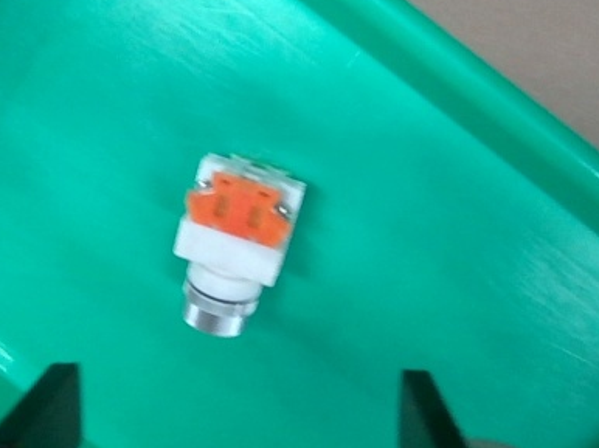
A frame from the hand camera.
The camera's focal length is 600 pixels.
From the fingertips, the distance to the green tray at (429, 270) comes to 99 mm.
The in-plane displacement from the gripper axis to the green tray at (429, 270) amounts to 68 mm right and 22 mm up.
